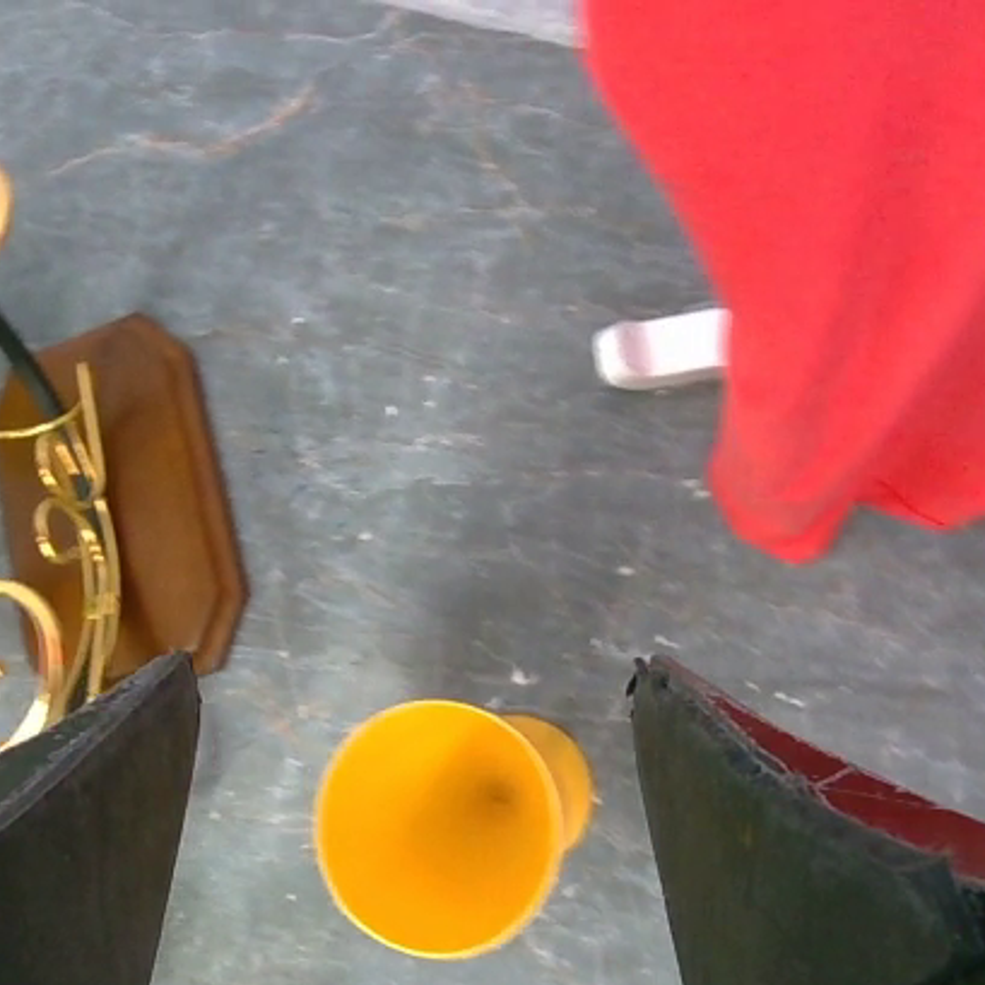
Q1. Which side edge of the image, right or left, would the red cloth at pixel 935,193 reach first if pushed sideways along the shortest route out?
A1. Right

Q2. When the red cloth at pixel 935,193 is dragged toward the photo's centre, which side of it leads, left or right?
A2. Left

